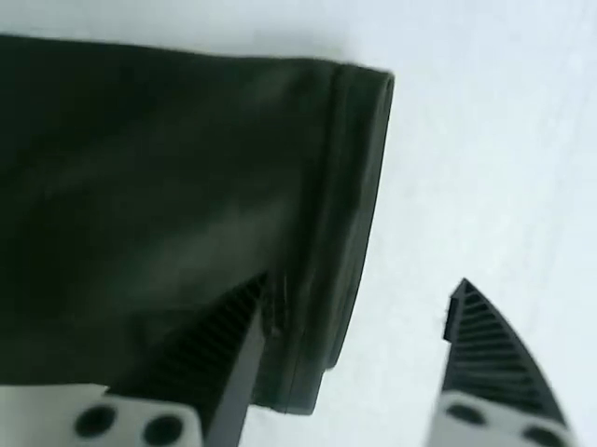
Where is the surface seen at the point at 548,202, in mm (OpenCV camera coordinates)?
(103, -9, 181)

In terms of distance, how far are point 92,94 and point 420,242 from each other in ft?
0.49

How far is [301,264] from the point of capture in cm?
17.3

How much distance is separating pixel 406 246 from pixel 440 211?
0.070ft

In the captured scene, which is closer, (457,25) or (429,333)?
(457,25)

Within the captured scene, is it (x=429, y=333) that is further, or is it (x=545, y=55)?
(x=429, y=333)

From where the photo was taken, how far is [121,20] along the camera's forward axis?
166 millimetres

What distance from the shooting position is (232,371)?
0.09 m

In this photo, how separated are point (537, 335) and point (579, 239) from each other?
49 millimetres

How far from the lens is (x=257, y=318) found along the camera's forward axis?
113 mm

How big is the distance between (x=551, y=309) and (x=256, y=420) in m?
0.15

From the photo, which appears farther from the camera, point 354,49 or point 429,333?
point 429,333

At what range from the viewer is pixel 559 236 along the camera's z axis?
185 millimetres

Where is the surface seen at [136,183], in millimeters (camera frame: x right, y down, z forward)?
(-69, -16, 170)

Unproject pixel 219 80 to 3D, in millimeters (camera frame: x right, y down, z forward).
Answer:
(-34, -55, 162)

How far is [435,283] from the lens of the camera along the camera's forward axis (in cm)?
19.3

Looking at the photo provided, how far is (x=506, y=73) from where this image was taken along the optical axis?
0.17 metres

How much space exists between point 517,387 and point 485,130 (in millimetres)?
118

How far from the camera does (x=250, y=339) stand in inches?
4.20

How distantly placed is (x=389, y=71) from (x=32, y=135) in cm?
14.4

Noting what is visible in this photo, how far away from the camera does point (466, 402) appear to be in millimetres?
79
